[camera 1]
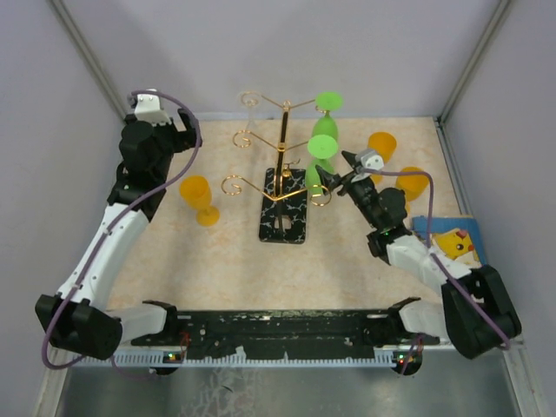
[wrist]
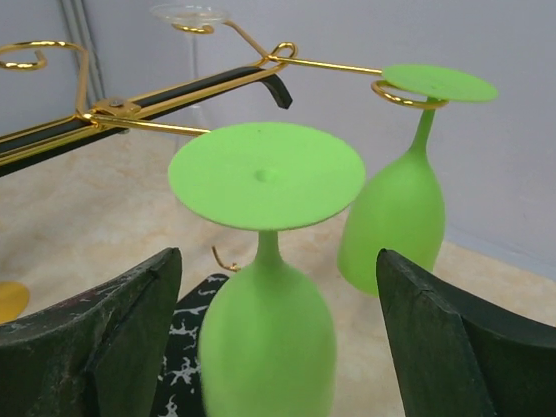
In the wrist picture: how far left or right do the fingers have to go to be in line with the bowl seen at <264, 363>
0.8 cm to the left

